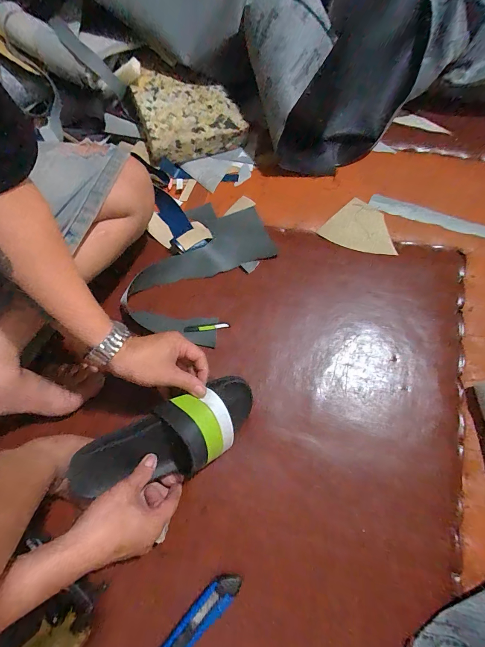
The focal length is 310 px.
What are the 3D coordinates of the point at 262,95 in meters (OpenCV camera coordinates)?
(0.041, -0.462, 0.628)

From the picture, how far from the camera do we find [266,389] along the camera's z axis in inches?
19.61

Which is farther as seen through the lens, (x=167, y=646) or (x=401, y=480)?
(x=401, y=480)

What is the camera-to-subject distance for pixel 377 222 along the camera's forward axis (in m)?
0.602

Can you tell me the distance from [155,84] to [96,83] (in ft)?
0.377

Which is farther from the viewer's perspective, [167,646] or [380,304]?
[380,304]

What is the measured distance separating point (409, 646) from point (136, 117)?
958 mm

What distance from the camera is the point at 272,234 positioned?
59.8cm

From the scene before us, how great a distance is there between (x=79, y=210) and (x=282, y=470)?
1.525 ft

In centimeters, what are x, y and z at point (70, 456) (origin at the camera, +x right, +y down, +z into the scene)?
(-21.9, 16.9, 39.3)

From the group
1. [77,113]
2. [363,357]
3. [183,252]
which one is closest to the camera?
[363,357]

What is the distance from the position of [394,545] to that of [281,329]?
0.341 meters

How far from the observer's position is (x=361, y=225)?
1.970 feet

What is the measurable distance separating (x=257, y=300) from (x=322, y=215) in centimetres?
29.2

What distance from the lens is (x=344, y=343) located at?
51.7 cm

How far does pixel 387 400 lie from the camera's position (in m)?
0.482

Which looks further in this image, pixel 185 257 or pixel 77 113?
pixel 77 113

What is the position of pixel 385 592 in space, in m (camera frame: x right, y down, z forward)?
(0.183, 0.344, 0.395)

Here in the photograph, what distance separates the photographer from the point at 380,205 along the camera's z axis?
24.30 inches

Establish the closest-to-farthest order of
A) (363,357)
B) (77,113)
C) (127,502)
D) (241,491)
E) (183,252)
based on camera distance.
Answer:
1. (127,502)
2. (241,491)
3. (363,357)
4. (183,252)
5. (77,113)

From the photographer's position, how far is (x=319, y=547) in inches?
16.39

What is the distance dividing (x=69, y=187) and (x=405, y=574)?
0.670 m

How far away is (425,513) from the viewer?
43.3cm
